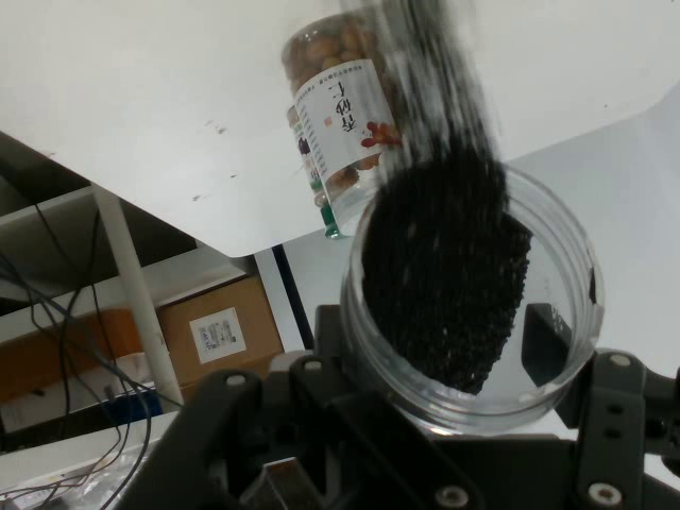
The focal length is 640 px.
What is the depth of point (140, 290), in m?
1.186
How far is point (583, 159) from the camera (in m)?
1.038
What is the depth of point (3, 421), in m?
1.241
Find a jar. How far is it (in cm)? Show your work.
Position in the image: (334, 63)
Edge pixels: (305, 135), (390, 112)
Size in pixels = √((390 − 305)² + (135 − 112)²) = 88 px
True size ≈ 5.4 cm
Depth = focal length × true size ÷ size in pixels = 640 × 5.4 ÷ 88 = 39.3 cm
